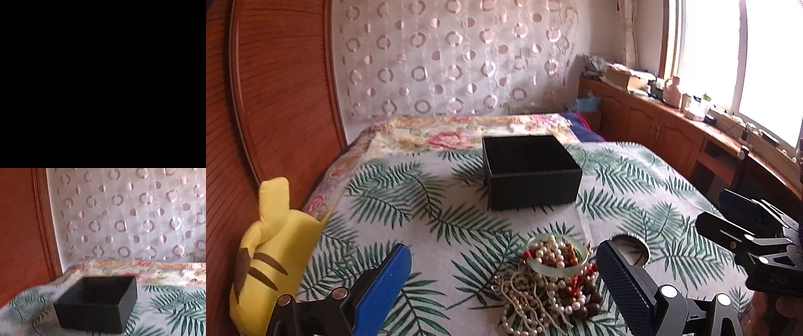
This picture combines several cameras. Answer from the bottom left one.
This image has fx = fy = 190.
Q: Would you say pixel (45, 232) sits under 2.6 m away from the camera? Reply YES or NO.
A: YES
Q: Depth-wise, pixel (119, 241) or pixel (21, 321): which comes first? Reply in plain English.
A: The nearer to the camera, of pixel (119, 241) and pixel (21, 321), is pixel (21, 321).
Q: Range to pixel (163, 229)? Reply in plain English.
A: In camera coordinates, pixel (163, 229) has a depth of 2.11 m.
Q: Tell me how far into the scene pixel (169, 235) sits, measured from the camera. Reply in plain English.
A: From where the picture was taken, pixel (169, 235) is about 2.10 m away.
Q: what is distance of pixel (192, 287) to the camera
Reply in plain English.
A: Seen from the camera, pixel (192, 287) lies at a depth of 0.41 m.
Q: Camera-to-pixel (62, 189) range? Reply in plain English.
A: The camera is separated from pixel (62, 189) by 2.37 m.
